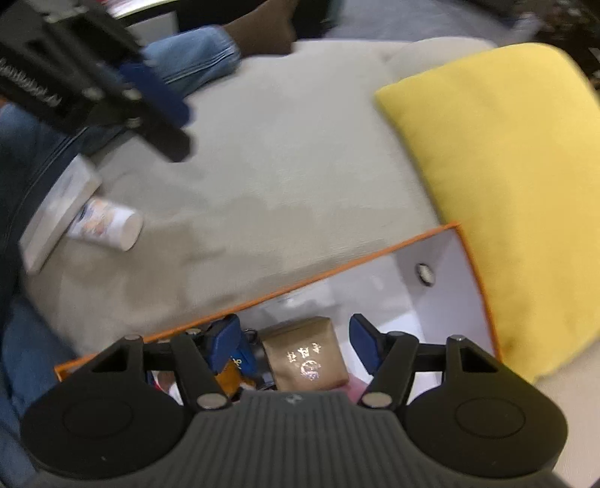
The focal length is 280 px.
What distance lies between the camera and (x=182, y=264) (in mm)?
264

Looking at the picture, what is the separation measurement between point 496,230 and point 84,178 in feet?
1.490

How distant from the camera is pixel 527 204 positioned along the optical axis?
0.681ft

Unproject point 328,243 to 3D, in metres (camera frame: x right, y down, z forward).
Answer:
(0.028, -0.012, 0.283)

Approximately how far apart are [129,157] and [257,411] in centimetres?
35.3

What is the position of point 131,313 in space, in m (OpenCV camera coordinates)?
(-0.176, 0.060, 0.246)

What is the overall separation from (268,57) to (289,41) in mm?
76

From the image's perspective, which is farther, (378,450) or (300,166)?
(300,166)

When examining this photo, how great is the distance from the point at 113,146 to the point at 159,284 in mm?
211

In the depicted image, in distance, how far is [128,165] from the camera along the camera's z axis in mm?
287

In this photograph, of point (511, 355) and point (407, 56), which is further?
point (407, 56)

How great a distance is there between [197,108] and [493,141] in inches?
14.21

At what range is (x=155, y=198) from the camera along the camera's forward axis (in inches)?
11.02

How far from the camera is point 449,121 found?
0.244m

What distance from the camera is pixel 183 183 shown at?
0.288 metres

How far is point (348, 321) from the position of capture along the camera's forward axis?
10.43 inches

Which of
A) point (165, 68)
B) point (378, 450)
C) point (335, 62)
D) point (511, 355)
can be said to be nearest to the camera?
point (378, 450)

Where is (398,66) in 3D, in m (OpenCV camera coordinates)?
(0.160, -0.311, 0.361)

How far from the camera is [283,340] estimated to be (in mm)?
212

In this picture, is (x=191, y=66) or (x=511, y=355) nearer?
(x=511, y=355)

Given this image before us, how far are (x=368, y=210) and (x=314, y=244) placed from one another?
0.074 metres

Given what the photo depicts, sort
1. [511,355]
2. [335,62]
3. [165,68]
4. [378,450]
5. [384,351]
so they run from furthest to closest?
[335,62] → [165,68] → [511,355] → [384,351] → [378,450]

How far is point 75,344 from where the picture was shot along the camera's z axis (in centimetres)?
22.7
